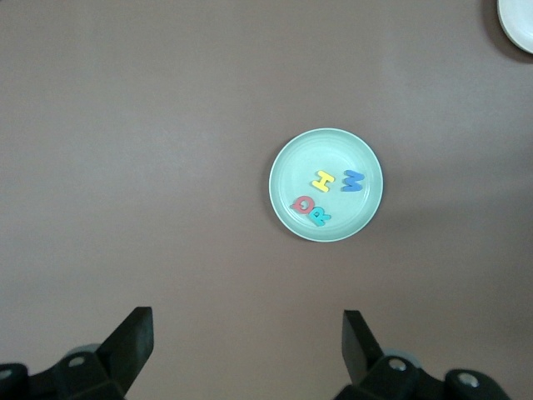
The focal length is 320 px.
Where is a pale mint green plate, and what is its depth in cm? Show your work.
Pixel: (331, 150)
Edges: (269, 185), (382, 185)
Span in pixels = 382 − 269 = 113 px
True span ≈ 19.9 cm
Distance from the camera = focal length × true span ÷ span in pixels = 320 × 19.9 ÷ 113 = 56.4 cm
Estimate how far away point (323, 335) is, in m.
0.626
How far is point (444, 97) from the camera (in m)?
0.571
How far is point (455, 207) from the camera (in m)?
0.595
